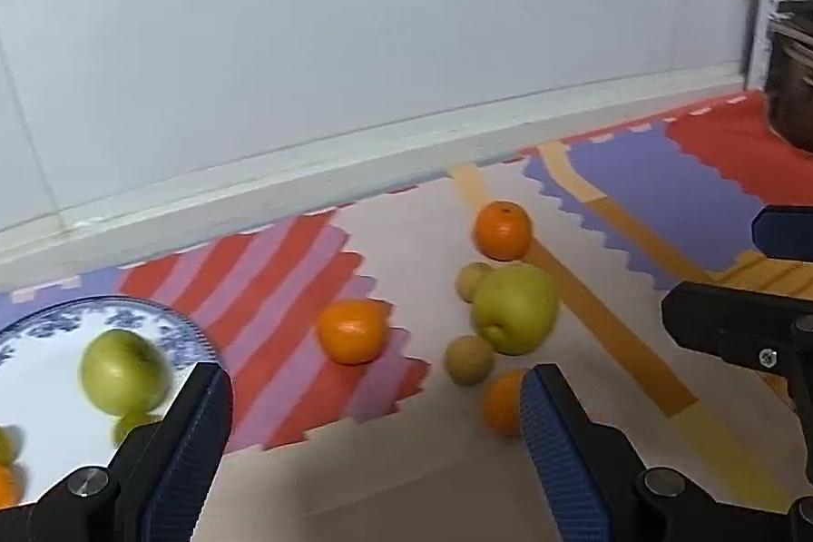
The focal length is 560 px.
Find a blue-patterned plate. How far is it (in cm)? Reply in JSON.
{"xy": [16, 382], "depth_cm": 30.4}
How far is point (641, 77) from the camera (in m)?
0.497
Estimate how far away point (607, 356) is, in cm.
29.6
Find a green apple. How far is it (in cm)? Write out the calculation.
Location: (515, 304)
Endpoints: (486, 339), (545, 273)
Span in pixels = √((545 - 486)² + (339 - 273)²) = 89 px
Physical span ≈ 4.9 cm
Distance from the camera = focal length · physical span / span in pixels = 560 · 4.9 / 89 = 30.8 cm
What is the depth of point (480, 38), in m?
0.421
